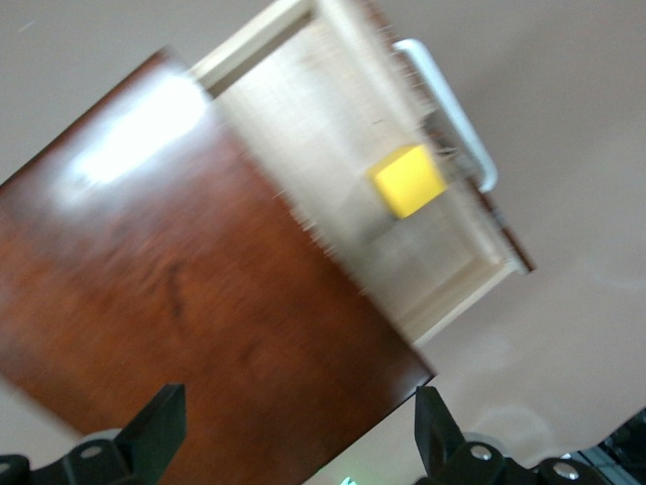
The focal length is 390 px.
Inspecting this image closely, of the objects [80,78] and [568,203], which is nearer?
[80,78]

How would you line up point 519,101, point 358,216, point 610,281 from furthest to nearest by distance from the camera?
point 610,281
point 519,101
point 358,216

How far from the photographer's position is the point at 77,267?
0.931 ft

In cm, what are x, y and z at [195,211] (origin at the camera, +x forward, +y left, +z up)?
(28.8, 9.6, 2.6)

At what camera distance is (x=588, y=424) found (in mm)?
680

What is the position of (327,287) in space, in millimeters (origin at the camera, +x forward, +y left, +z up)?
(319, -1, -33)

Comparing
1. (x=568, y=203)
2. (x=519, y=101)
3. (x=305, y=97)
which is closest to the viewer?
(x=305, y=97)

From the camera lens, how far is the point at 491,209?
14.40 inches

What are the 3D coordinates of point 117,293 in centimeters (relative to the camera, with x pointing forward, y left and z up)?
(29.3, 15.7, -3.5)

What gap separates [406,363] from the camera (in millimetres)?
349

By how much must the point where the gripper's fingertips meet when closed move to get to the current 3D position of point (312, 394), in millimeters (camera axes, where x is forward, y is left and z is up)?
(178, 2, -67)

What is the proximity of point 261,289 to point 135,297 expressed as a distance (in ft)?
0.312

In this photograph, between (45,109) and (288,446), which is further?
(45,109)

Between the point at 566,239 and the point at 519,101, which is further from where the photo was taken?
the point at 566,239

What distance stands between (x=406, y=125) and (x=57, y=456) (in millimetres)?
629

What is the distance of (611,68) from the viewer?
1.729ft

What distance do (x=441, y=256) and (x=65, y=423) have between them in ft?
1.264

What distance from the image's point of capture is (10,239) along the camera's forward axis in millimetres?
273

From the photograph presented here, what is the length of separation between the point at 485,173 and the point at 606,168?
1.092 feet

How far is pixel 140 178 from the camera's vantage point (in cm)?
27.6

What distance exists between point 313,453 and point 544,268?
44.3 centimetres

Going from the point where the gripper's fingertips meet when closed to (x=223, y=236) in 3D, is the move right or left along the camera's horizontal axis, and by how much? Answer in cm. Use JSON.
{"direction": "left", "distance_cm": 6.7}

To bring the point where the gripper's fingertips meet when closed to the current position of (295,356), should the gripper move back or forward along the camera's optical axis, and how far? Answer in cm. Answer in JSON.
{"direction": "forward", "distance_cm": 16.6}

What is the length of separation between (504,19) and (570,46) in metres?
0.103

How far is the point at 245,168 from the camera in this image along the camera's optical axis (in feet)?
0.939

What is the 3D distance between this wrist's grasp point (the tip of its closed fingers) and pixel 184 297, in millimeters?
171

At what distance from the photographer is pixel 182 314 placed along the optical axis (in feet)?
1.000
